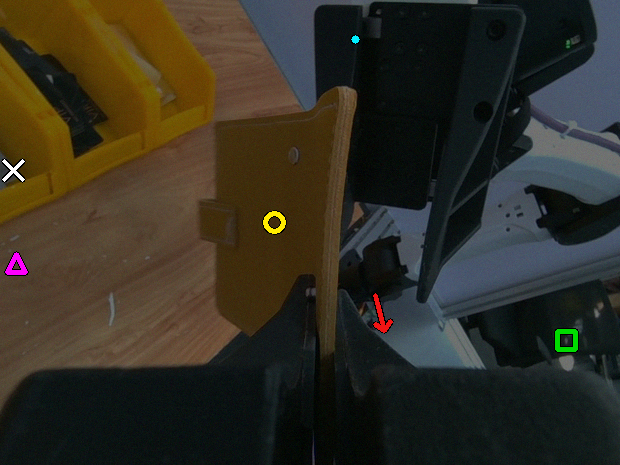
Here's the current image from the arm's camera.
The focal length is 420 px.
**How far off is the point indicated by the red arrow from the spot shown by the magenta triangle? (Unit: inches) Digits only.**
22.9

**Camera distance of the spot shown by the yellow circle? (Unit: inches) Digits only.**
6.7

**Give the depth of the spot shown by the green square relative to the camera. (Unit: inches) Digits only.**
90.5

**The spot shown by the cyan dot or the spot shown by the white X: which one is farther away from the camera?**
spot shown by the white X

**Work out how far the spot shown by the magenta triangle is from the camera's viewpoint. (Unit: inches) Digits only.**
15.1

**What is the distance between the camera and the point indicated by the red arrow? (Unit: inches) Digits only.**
30.5

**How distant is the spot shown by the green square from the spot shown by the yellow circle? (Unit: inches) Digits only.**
104.9

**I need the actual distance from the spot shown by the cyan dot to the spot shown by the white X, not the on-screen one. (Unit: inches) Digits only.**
14.6

